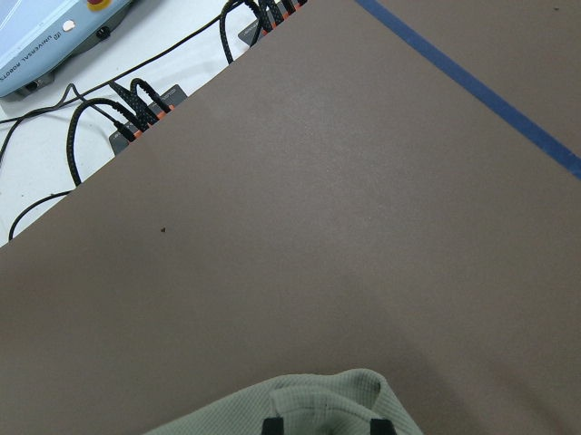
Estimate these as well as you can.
Camera-to-point (x=202, y=341) range? Give it in centimetres. Roughly is fine. -> 25
Answer this for the image: point (x=149, y=66) closer to the camera than point (x=518, y=86)? Yes or no? -> no
What is the depth value of point (x=442, y=25)? Give it in centimetres. Roughly is fine. -> 29
